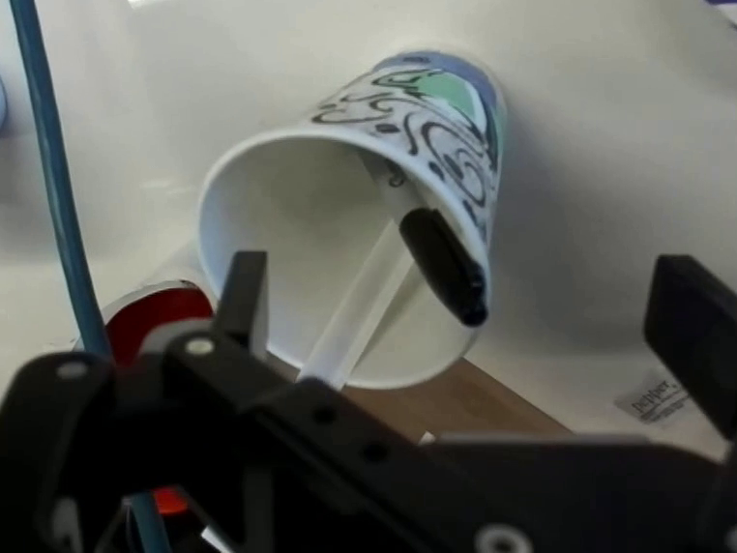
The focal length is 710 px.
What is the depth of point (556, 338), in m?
0.321
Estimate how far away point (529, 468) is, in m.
0.091
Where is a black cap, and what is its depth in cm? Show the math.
Position in the image: (443, 268)
Edges: (427, 281), (467, 251)
Span in the image = √((467 - 427)² + (281 - 251)²) = 50 px
Physical span ≈ 1.3 cm
Distance from the camera = focal length × physical span / span in the image = 710 × 1.3 / 50 = 18.5 cm
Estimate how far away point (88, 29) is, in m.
0.335
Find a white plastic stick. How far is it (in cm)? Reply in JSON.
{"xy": [355, 310], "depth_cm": 21.4}
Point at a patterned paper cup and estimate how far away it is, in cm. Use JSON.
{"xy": [418, 119], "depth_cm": 20.1}
